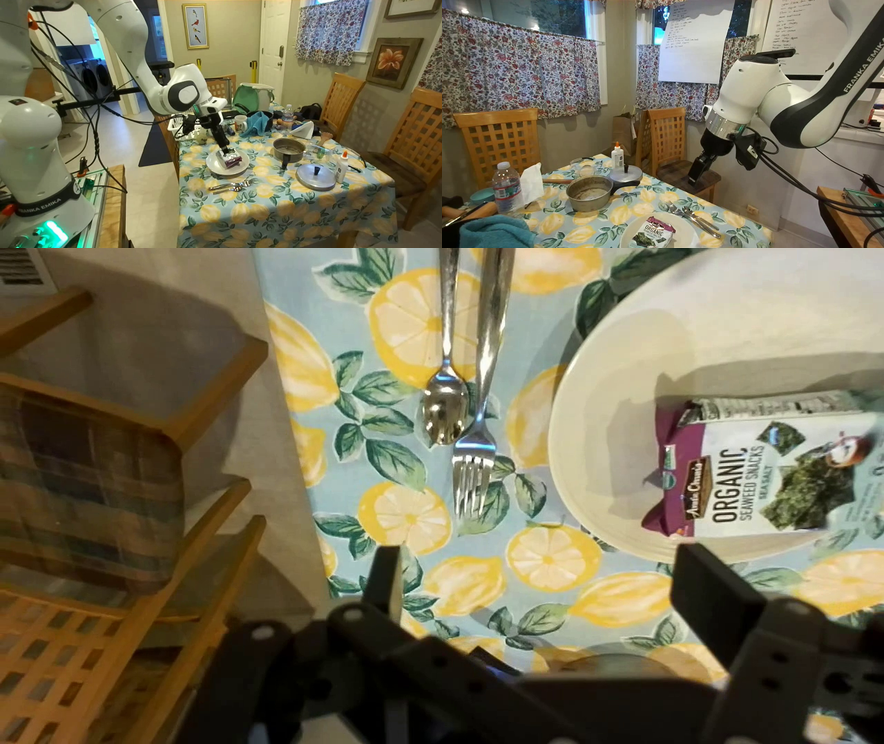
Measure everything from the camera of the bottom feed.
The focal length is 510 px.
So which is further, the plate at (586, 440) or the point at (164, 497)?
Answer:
The point at (164, 497)
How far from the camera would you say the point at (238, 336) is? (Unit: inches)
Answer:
45.2 in
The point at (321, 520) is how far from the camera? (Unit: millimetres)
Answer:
414 mm
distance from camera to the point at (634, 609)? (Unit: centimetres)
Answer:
44.3 cm
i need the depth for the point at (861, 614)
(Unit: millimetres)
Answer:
420 mm
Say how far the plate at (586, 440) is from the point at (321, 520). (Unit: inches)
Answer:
8.6 in
